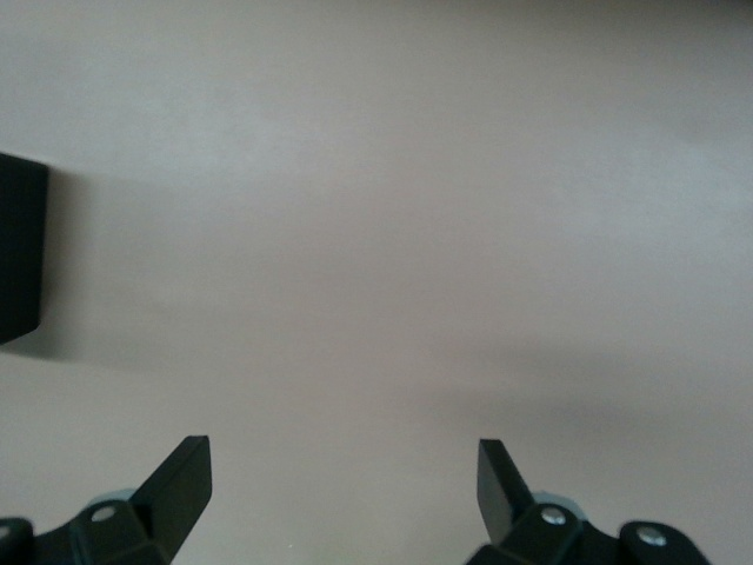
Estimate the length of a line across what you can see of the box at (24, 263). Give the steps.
Actual span ≈ 21.8 cm
Endpoints: (24, 159), (24, 334)
Span in the image = 334 - 159 = 175 px
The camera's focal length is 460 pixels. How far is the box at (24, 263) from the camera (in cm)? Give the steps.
Distance = focal length × actual span / span in the image = 460 × 21.8 / 175 = 57.3 cm
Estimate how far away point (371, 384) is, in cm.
60.5
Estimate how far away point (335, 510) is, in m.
0.631
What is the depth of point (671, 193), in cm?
56.2
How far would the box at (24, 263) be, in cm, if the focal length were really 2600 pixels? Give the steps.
Distance = focal length × actual span / span in the image = 2600 × 21.8 / 175 = 323.9 cm
